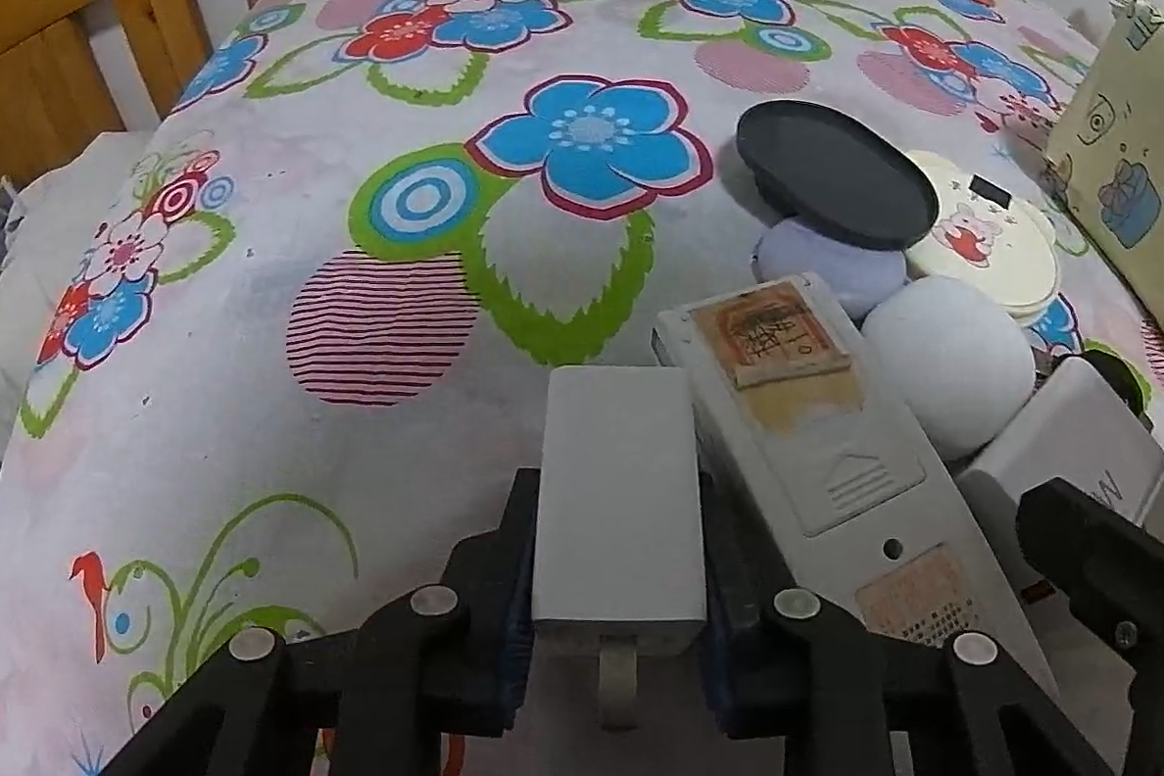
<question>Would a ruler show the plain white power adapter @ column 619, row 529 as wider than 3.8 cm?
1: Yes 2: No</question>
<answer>2</answer>
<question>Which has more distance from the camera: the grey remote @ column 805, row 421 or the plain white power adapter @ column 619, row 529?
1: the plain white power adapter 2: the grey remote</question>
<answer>2</answer>
